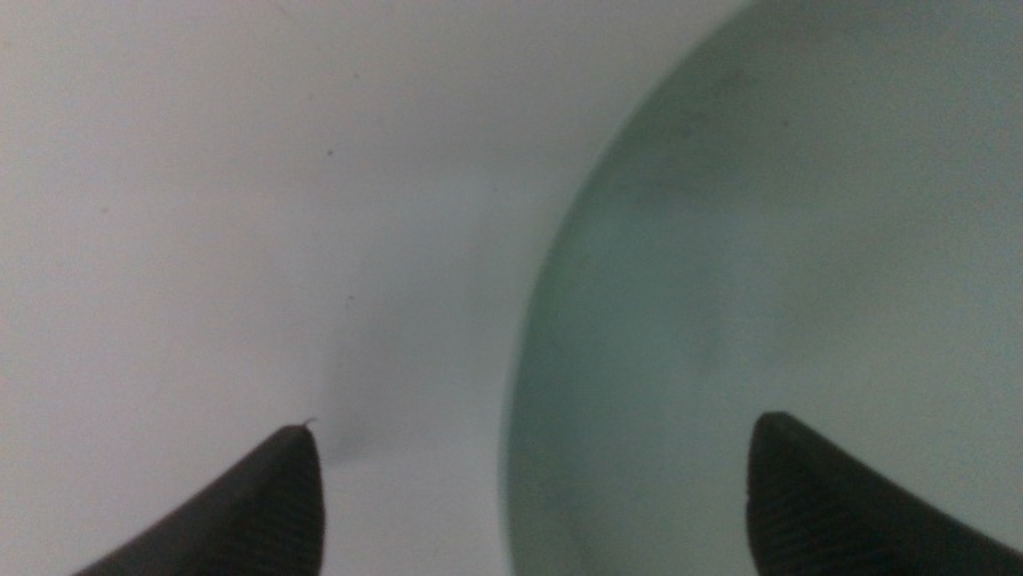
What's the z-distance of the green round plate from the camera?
~0.16 m
